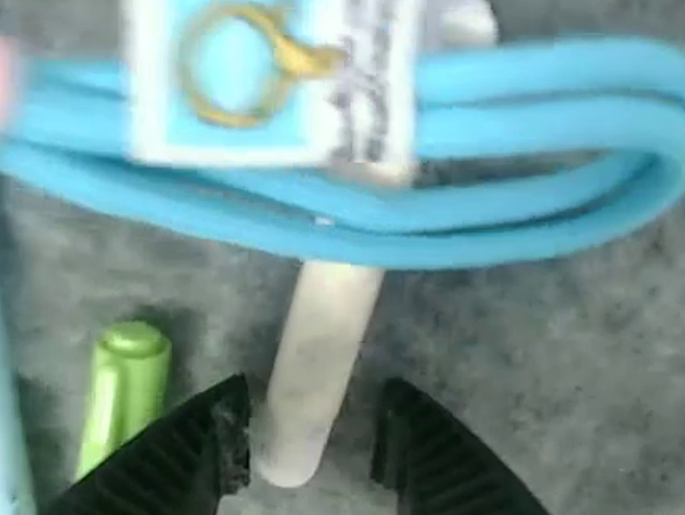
camera-to-pixel <266, 385> distance (centimetres) = 12.5
Euclidean distance pixel <480, 168> to the green marker @ <115, 385> (centimetres) = 6.8
lens-to-green marker @ <115, 385> distance (centimetres) = 11.3
lens-to-pixel <669, 377> distance (centimetres) = 12.7
